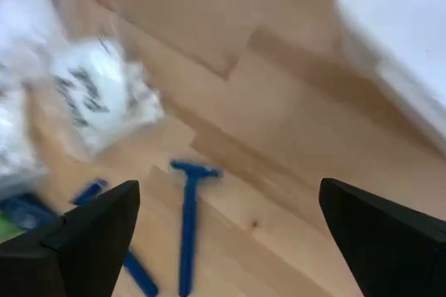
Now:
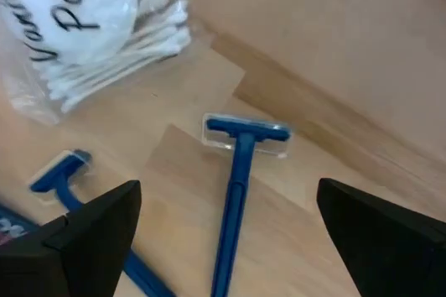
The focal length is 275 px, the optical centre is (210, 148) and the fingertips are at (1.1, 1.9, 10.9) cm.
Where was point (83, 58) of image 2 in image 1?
[101, 125]
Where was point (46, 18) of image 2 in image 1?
[81, 104]
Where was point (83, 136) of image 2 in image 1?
[104, 170]
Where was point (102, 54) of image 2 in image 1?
[112, 123]
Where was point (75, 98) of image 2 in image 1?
[98, 146]
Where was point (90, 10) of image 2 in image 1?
[103, 100]
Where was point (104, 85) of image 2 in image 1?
[114, 139]
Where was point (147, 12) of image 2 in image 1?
[134, 99]
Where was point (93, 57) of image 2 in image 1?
[107, 125]
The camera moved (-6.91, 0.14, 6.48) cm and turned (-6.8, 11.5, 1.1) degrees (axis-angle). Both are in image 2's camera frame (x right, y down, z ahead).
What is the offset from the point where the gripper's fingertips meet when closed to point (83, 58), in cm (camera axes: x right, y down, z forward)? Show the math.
Match in image 1: (101, 125)
Lens distortion: small
Without the rotation = (101, 125) rotated by (6.8, -11.5, -1.1) degrees = (27, 90)
Disparity in x = 27 - 83 = -56 px
Pixels from centre = 27 - 210 = -183 px
Depth = (focal length * move right - pixels from centre * move ahead) / disparity = (275 * (-6.91) - (-183) * 6.48) / (-56) = (-1900.25 - (-1185.84)) / (-56) = -714.41 / (-56) = 12.8 cm
Right of the camera = (x - centre x) * depth / focal length = (83 - 210) * 12.8 / 275 = -5.9 cm
Down from the camera = (y - centre y) * depth / focal length = (58 - 148) * 12.8 / 275 = -4.2 cm
Offset = (right, down, depth) - fingertips = (-5.9, -4.2, 12.8) - (1.1, 1.9, 10.9) = (-7.0, -6.1, 1.9) cm
Would the fingertips close on that exact spot? no
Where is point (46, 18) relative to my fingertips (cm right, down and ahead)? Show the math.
Match in image 1: (81, 104)
Lens distortion: small
Without the rotation = (81, 104) rotated by (6.8, -11.5, -1.1) degrees = (-1, 65)
Disparity in x = -1 - 46 = -47 px
Pixels from centre = -1 - 210 = -211 px
Depth = (focal length * move right - pixels from centre * move ahead) / disparity = (275 * (-6.91) - (-211) * 6.48) / (-47) = (-1900.25 - (-1367.28)) / (-47) = -532.97 / (-47) = 11.3 cm
Right of the camera = (x - centre x) * depth / focal length = (46 - 210) * 11.3 / 275 = -6.7 cm
Down from the camera = (y - centre y) * depth / focal length = (18 - 148) * 11.3 / 275 = -5.3 cm
Offset = (right, down, depth) - fingertips = (-6.7, -5.3, 11.3) - (1.1, 1.9, 10.9) = (-7.8, -7.2, 0.4) cm
Would the fingertips close on that exact spot? no
